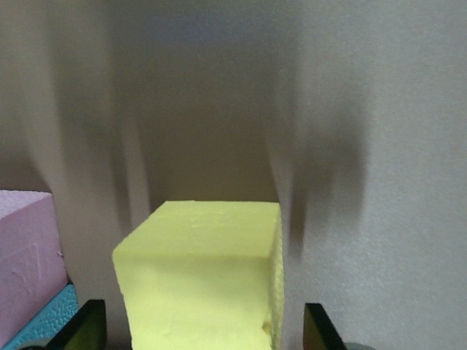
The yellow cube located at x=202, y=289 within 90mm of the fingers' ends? Yep.
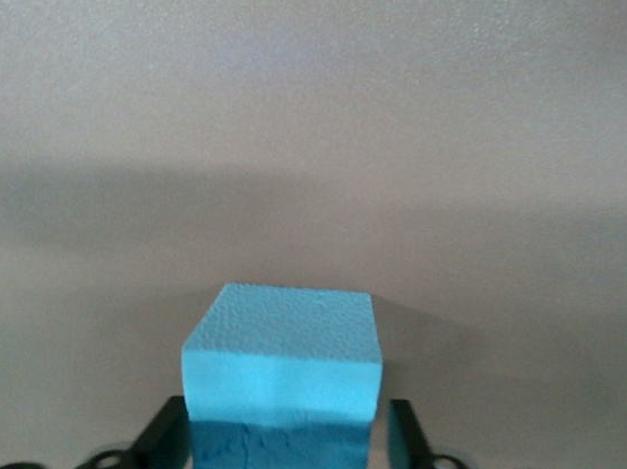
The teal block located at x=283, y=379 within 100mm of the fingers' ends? Yep.
